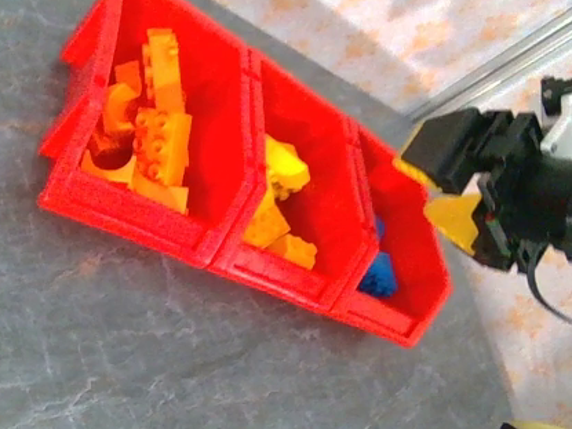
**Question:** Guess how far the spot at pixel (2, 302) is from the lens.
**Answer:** roughly 276 millimeters

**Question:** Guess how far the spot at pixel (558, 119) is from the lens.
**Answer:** roughly 403 millimeters

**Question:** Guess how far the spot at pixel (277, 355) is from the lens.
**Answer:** roughly 418 millimeters

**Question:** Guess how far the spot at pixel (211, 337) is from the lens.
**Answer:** roughly 376 millimeters

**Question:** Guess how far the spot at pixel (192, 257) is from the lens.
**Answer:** roughly 354 millimeters

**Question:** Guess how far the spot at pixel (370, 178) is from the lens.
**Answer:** roughly 571 millimeters

